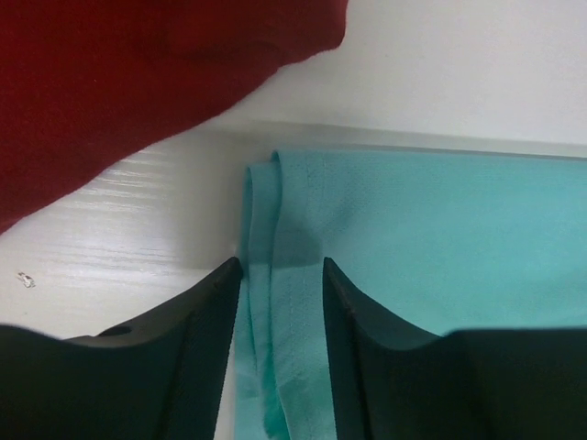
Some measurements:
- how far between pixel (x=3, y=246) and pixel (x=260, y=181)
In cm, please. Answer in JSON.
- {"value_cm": 9.9}
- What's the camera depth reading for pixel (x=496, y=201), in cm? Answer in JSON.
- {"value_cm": 16.1}
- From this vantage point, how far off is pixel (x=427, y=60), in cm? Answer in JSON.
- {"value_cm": 13.5}
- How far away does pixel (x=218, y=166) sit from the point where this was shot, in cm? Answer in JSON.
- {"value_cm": 13.6}
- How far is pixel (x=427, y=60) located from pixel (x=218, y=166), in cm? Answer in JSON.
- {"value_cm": 8.8}
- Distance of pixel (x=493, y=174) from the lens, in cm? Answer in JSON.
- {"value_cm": 15.6}
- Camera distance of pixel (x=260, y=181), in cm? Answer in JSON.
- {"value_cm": 13.7}
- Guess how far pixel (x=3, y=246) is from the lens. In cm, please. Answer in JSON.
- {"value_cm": 13.3}
